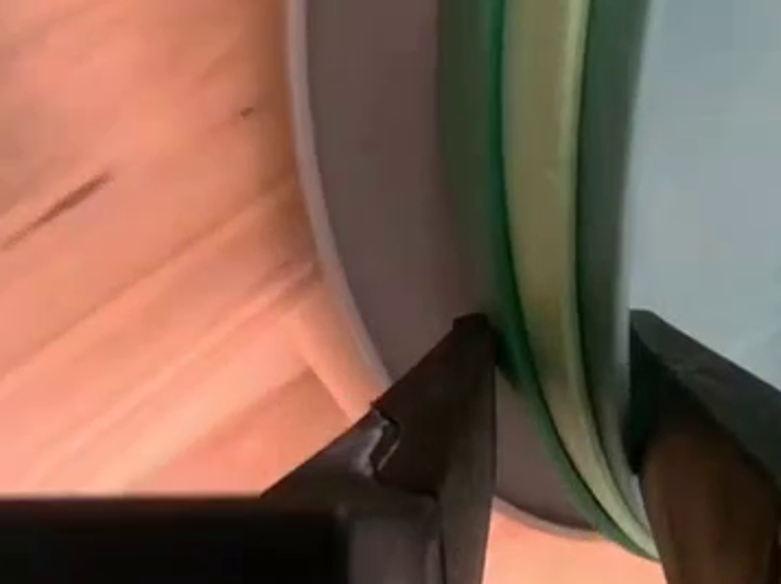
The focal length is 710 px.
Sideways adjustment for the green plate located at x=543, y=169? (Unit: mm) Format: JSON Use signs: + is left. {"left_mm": 4}
